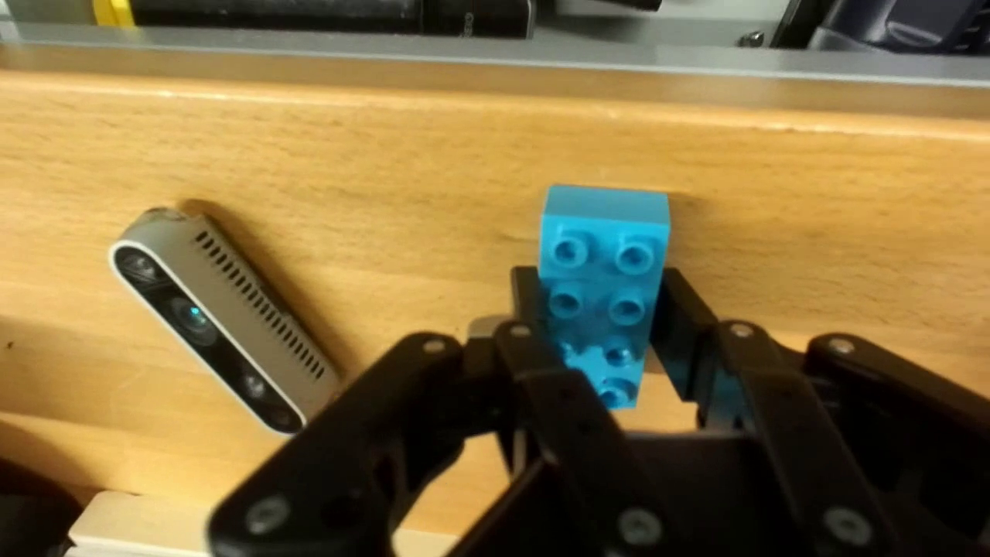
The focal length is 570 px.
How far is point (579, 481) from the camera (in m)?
0.074
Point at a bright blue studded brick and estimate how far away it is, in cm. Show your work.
Position in the image: (606, 225)
Edge pixels: (544, 292), (655, 302)
Size in the image = sqrt((655 - 544)^2 + (302 - 292)^2) = 111 px
True size ≈ 3.0 cm
Distance from the camera = focal length * true size / size in the image = 570 * 3.0 / 111 = 15.4 cm
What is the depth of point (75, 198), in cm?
19.8
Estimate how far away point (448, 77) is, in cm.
16.9
